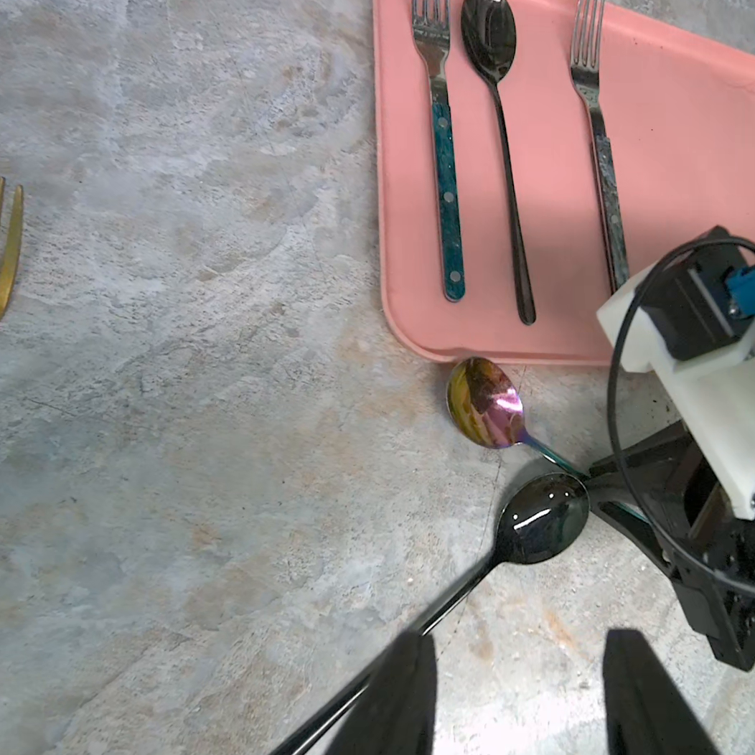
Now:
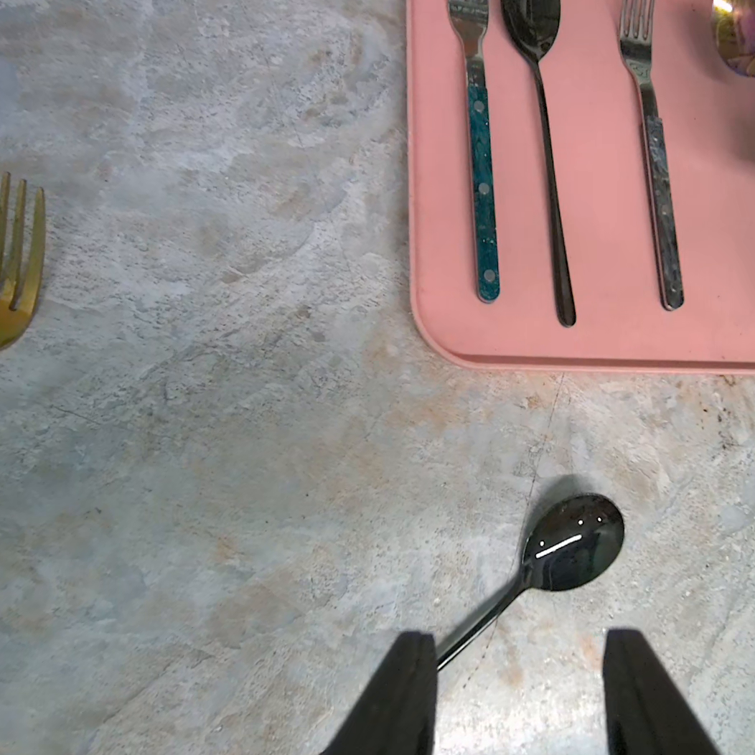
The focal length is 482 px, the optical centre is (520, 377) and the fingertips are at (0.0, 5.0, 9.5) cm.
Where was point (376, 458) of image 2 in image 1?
[350, 447]
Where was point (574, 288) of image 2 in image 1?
[533, 289]
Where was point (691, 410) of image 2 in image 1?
[642, 400]
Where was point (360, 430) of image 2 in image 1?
[334, 420]
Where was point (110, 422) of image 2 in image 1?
[85, 413]
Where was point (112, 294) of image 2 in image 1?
[87, 290]
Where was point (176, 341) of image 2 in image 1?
[152, 336]
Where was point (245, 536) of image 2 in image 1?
[222, 522]
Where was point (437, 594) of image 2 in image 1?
[410, 574]
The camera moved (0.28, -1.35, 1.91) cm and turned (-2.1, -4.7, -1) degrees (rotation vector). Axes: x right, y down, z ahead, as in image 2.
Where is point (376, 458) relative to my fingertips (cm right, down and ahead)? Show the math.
Same point in image 1: (350, 447)
Lens distortion: small
Without the rotation = (350, 447) rotated by (2.1, 4.7, 1) degrees = (393, 425)
Parallax in y = 425 - 458 = -33 px
Pixels from centre = 425 - 377 = 48 px
Depth = (focal length * move down - pixels from centre * move ahead) / parallax = (482 * (-1.35) - 48 * 1.91) / (-33) = (-650.7 - 91.68) / (-33) = -742.38 / (-33) = 22.5 cm
Right of the camera ≈ -6.7 cm
Down from the camera ≈ 3.6 cm
Offset = (right, down, depth) - fingertips = (-6.7, 3.6, 22.5) - (0.0, 5.0, 9.5) = (-6.7, -1.4, 13.0) cm
Would the fingertips close on that exact spot? no
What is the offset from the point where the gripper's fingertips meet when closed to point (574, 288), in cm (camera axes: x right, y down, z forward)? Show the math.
Same point in image 1: (533, 289)
Lens distortion: small
Without the rotation = (533, 289) rotated by (2.1, 4.7, 1) degrees = (575, 271)
Parallax in y = 271 - 288 = -17 px
Pixels from centre = 271 - 377 = -106 px
Depth = (focal length * move down - pixels from centre * move ahead) / parallax = (482 * (-1.35) - (-106) * 1.91) / (-17) = (-650.7 - (-202.46)) / (-17) = -448.24 / (-17) = 26.4 cm
Right of the camera ≈ 3.0 cm
Down from the camera ≈ -4.6 cm
Offset = (right, down, depth) - fingertips = (3.0, -4.6, 26.4) - (0.0, 5.0, 9.5) = (3.0, -9.6, 16.9) cm
Would the fingertips close on that exact spot? no
